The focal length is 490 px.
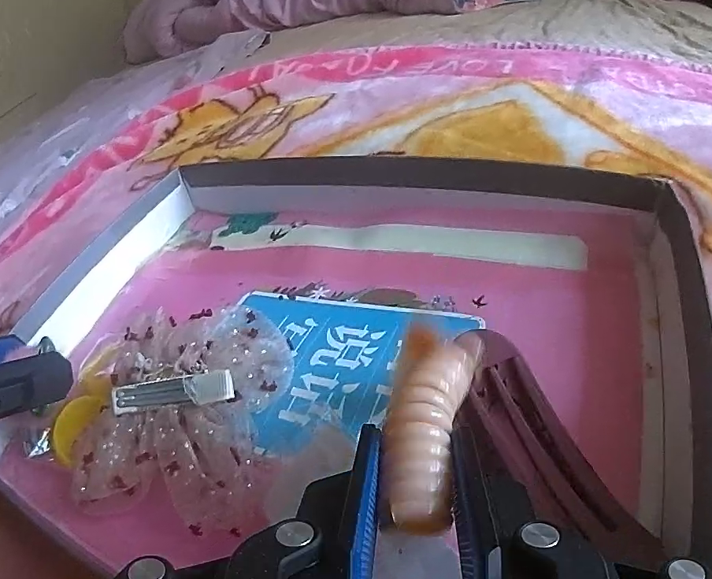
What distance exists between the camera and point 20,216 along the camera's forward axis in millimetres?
468

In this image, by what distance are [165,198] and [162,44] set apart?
1.321 m

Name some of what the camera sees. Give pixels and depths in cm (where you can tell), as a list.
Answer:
- orange coil tie (422, 427)
- dark red comb (538, 427): 14.3 cm
- box (687, 308): 14.7 cm

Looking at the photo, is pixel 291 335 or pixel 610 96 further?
pixel 610 96

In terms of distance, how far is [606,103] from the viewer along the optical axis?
14.71 inches

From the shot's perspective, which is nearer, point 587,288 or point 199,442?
point 199,442

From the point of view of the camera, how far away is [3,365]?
14.0cm

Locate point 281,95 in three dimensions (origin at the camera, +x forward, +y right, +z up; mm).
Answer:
(520, -89, 221)

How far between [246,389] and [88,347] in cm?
13.9

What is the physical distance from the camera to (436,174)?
24.7 cm

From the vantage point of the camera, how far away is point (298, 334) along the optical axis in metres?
0.211

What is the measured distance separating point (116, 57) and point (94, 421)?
113.18 inches

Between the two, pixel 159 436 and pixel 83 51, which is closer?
pixel 159 436

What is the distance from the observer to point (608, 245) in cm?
21.4

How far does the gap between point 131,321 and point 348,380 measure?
0.140 metres

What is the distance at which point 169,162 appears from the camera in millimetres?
438

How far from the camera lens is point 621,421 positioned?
0.487ft

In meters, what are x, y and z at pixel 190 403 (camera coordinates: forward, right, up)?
(0.154, -0.057, -0.037)
